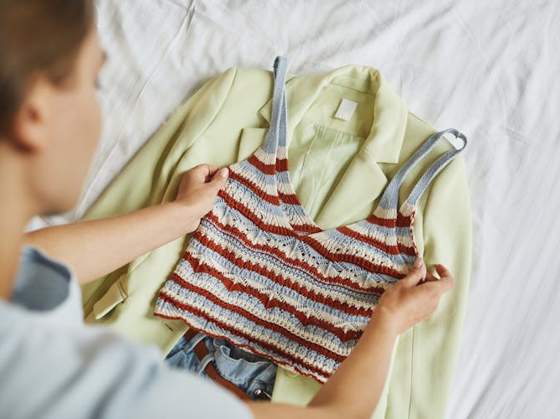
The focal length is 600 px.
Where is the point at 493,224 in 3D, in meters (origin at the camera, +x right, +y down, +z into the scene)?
(0.43, 0.03, 1.20)

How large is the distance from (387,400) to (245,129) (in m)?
0.58

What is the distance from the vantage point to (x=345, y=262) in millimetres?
1097

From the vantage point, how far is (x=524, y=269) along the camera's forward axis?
46.8 inches

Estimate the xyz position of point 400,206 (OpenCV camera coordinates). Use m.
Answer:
(0.23, -0.01, 1.13)

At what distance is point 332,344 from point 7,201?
0.64 meters

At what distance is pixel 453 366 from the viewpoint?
3.60 ft

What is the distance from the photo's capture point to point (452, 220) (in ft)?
3.71

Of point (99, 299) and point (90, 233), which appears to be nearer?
point (90, 233)

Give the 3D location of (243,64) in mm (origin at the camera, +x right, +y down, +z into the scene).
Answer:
(-81, -320, 1328)

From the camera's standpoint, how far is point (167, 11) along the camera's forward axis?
1370mm

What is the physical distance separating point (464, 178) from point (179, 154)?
55cm

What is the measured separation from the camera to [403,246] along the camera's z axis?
1.10 m

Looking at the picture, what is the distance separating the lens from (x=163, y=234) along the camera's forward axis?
105 cm

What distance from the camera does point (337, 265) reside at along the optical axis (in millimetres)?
1099

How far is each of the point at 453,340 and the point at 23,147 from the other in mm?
829

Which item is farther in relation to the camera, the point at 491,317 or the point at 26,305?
the point at 491,317

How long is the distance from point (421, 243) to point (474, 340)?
23 centimetres

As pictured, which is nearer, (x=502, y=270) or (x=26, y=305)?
(x=26, y=305)

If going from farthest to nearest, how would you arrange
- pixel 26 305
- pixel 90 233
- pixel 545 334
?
pixel 545 334 > pixel 90 233 > pixel 26 305

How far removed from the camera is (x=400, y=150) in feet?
3.80

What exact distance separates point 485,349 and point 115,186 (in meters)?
0.80

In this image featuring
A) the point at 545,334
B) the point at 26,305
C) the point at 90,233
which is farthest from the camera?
the point at 545,334
